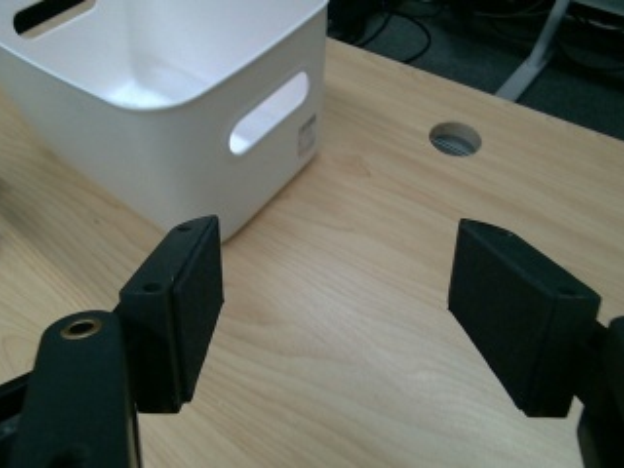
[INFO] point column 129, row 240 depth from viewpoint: 347mm
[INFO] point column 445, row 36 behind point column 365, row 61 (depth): 1231mm
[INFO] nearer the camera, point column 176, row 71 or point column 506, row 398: point column 506, row 398
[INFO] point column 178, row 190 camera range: 264mm
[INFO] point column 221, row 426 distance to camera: 264mm
